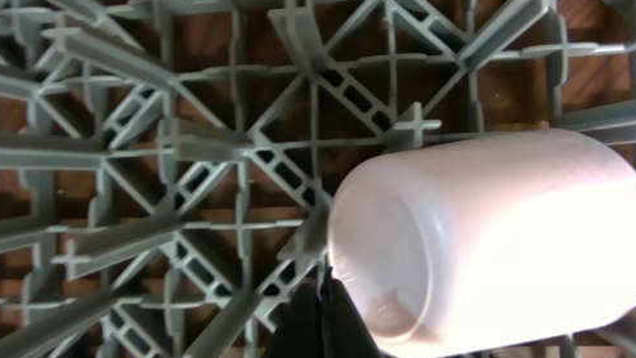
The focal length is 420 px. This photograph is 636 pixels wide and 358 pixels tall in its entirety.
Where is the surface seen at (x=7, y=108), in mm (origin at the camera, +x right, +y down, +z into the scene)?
(-170, -38, 222)

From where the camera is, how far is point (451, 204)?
0.364 feet

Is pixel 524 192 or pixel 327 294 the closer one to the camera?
pixel 327 294

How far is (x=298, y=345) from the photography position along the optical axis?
69mm

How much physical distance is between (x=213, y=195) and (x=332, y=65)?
0.291ft

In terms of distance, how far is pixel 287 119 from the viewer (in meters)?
0.210

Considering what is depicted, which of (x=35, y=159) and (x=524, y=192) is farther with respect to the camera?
(x=35, y=159)

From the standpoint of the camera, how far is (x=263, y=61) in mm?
212

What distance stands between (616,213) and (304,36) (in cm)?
11.1

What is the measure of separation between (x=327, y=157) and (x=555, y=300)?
0.379 ft

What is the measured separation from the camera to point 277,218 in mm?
212

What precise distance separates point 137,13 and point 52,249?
13.2 cm

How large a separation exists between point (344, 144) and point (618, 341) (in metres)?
0.130

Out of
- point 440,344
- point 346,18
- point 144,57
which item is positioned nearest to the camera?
point 440,344

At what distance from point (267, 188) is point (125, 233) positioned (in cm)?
7.3

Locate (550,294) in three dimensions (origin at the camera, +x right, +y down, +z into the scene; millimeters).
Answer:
(66, 33, 120)

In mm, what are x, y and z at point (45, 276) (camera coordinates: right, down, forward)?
(-144, 51, 218)

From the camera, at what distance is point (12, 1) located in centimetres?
21.4

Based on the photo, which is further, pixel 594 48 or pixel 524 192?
pixel 594 48

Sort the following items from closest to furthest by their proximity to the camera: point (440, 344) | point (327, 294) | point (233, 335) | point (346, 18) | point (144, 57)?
1. point (327, 294)
2. point (440, 344)
3. point (233, 335)
4. point (144, 57)
5. point (346, 18)

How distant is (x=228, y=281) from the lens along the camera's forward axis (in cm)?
20.6

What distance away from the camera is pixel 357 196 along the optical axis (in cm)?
12.6

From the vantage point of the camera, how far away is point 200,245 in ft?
0.690
